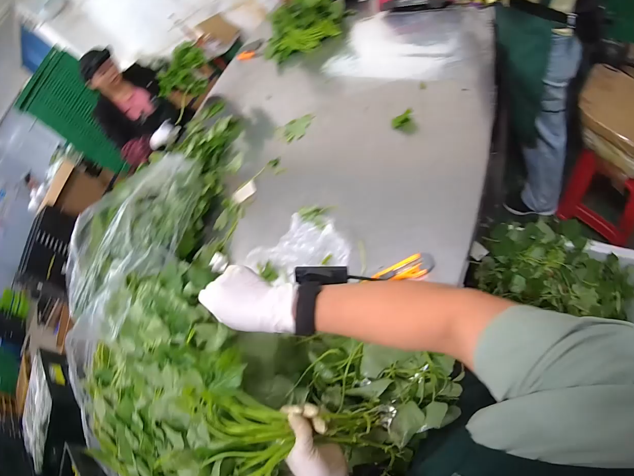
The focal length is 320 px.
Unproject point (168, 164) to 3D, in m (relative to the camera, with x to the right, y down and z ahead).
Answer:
(-0.470, -0.228, 0.902)

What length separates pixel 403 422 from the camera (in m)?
0.422

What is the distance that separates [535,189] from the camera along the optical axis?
1065 mm

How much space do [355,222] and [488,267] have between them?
1.751ft

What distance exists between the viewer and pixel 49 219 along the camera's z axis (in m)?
1.688

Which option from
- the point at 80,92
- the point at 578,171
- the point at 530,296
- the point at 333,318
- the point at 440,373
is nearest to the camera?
the point at 333,318

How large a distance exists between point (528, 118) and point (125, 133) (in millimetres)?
1626

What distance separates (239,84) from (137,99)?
20.85 inches

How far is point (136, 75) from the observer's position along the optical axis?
1253 millimetres

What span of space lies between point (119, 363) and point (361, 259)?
55.9cm

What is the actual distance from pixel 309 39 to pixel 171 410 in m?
1.238

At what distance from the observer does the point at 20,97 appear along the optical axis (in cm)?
127.1

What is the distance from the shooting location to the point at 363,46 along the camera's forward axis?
0.932 meters

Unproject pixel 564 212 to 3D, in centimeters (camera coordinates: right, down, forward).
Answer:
(112.5, -8.5, 109.6)

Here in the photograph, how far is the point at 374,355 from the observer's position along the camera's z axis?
48.4 cm

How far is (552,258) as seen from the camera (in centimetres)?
78.9

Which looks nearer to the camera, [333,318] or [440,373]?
[333,318]

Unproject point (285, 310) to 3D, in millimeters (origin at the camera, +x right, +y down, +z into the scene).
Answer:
(-35, 82, 350)

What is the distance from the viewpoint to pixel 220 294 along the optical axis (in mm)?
380

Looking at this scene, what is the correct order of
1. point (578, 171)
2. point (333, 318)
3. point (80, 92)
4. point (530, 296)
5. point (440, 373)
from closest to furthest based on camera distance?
1. point (333, 318)
2. point (440, 373)
3. point (530, 296)
4. point (578, 171)
5. point (80, 92)

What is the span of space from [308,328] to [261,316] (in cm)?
5.7

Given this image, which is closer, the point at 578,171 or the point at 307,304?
the point at 307,304
